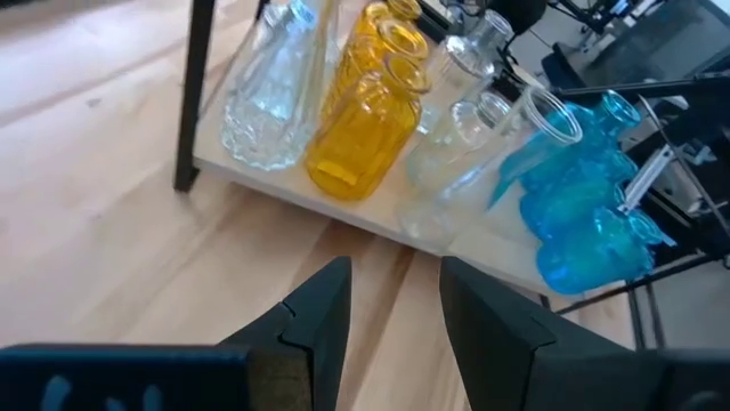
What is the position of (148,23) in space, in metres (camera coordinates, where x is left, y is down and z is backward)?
(0.222, -0.188, -0.371)

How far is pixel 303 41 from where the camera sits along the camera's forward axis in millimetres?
222

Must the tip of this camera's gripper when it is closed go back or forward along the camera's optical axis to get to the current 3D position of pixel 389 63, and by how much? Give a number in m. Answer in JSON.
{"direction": "forward", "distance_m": 0.134}

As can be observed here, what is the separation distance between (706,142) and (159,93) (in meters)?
0.83

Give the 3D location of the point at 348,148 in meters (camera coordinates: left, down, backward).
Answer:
(0.014, -0.044, -0.274)

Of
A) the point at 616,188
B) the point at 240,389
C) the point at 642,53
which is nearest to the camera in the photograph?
the point at 240,389

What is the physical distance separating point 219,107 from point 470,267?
26.4 cm

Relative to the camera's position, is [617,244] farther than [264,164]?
Yes

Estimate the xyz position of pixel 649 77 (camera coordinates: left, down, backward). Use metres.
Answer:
(-1.731, -0.805, -2.240)

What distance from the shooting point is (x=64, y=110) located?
11.05 inches

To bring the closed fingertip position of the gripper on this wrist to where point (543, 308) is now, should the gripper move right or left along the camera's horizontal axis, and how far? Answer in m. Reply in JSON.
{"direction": "right", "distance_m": 0.025}

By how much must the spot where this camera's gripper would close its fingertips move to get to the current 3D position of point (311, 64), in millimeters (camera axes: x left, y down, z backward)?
(46, -112, -128)

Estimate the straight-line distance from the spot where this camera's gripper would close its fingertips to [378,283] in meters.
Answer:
0.23

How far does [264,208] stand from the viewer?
317 millimetres

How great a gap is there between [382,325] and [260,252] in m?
0.12

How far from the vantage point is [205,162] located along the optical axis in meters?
0.27

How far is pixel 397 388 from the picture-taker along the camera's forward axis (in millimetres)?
285

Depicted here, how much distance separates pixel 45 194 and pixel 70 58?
0.14 metres

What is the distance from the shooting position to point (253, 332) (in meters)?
0.06

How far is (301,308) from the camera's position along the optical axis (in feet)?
0.23

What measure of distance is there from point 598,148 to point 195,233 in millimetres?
391

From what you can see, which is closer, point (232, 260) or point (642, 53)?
point (232, 260)

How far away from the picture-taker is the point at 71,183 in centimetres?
25.5

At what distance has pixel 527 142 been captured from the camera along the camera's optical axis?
0.866ft

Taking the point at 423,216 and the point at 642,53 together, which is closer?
the point at 423,216

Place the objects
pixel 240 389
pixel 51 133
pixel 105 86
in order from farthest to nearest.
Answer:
pixel 105 86 → pixel 51 133 → pixel 240 389

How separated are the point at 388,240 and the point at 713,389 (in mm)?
325
